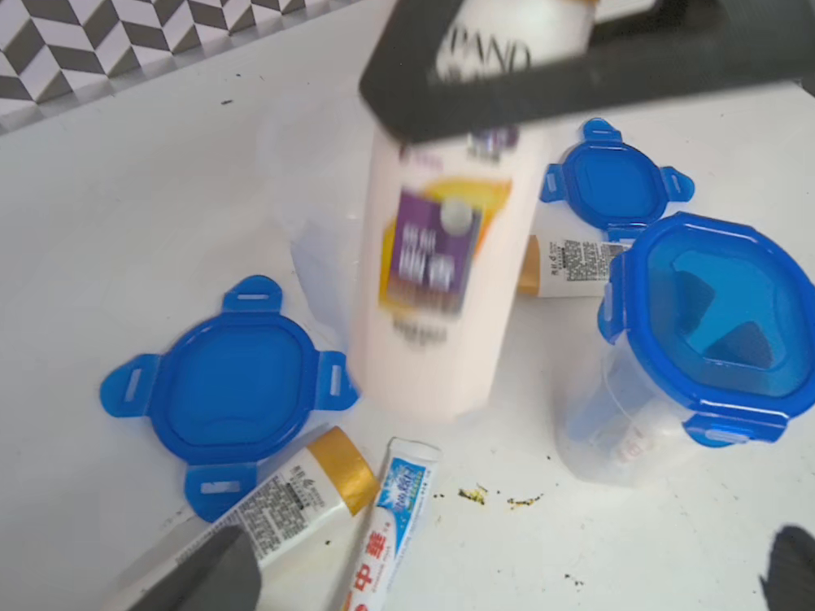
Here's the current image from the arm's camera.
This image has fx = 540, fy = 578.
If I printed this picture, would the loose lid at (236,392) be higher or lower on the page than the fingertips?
Higher

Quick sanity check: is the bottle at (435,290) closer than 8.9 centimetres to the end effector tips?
Yes

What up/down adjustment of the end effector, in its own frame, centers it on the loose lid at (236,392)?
12.3 centimetres down

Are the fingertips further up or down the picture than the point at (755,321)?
Down

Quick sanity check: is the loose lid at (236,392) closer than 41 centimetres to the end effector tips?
Yes

